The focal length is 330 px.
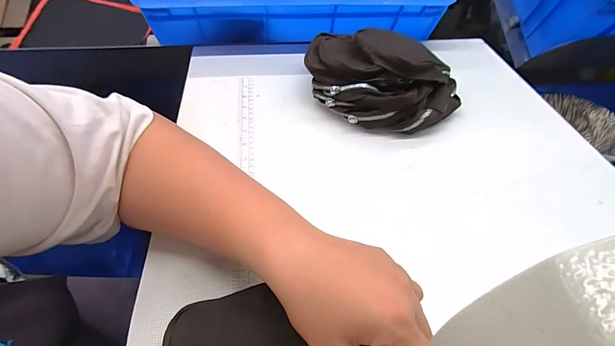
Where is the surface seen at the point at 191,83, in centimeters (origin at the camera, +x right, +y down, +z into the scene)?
(-17.6, -13.5, 49.4)

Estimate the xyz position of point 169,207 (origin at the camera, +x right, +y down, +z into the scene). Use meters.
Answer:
(-0.117, 0.029, 0.276)

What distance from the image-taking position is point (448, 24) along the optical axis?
36.99 inches

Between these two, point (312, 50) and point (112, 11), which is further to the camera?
point (112, 11)

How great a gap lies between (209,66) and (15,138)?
0.39m

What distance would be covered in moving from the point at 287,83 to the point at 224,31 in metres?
0.16

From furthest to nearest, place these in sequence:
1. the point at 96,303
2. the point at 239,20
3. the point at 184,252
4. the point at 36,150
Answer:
the point at 239,20
the point at 96,303
the point at 184,252
the point at 36,150

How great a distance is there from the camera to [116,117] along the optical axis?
275 millimetres

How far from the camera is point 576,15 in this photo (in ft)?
2.07

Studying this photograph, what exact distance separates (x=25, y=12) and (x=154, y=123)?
0.67 metres

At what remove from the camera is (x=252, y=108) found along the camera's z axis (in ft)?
1.48

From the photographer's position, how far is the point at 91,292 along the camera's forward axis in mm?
426

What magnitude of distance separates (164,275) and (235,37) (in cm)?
41.9

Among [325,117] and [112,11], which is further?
[112,11]

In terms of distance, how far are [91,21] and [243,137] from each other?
581mm

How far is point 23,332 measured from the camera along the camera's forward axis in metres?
0.21

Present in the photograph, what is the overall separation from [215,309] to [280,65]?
16.82 inches

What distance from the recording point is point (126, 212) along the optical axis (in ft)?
0.95

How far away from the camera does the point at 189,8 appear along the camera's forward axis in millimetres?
504

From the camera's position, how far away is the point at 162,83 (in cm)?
62.1

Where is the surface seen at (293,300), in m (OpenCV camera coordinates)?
(-0.009, 0.082, 0.211)

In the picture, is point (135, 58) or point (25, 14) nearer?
point (135, 58)

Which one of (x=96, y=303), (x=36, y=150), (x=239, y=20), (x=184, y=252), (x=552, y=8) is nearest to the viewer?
(x=36, y=150)
